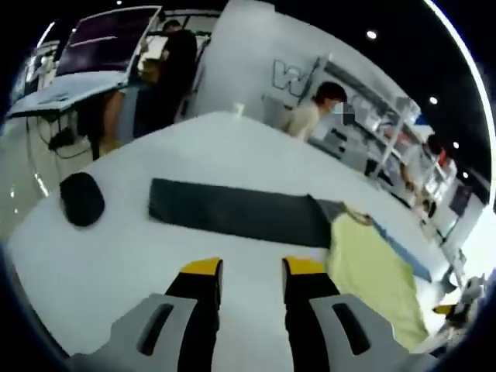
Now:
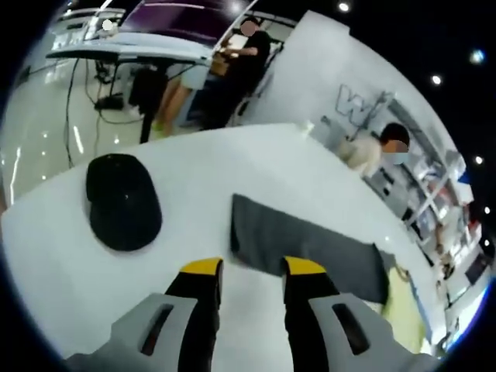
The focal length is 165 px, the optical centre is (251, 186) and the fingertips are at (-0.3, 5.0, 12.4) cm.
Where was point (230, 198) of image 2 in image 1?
[151, 182]
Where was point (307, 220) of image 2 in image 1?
[224, 186]
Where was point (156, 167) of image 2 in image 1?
[102, 176]
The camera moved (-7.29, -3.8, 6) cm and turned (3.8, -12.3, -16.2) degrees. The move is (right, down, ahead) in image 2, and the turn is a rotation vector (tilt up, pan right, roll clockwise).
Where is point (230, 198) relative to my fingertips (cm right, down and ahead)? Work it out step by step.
Match in image 1: (151, 182)
Lens distortion: too large to triangulate
Estimated depth ≈ 19.7 cm
Right of the camera = (x - centre x) × depth / focal length = (230 - 251) × 19.7 / 165 = -2.5 cm
Down from the camera = (y - centre y) × depth / focal length = (198 - 186) × 19.7 / 165 = 1.4 cm
Offset = (right, down, depth) - fingertips = (-2.5, 1.4, 19.7) - (-0.3, 5.0, 12.4) = (-2.2, -3.6, 7.3) cm
Would closing now pinch that exact spot? no
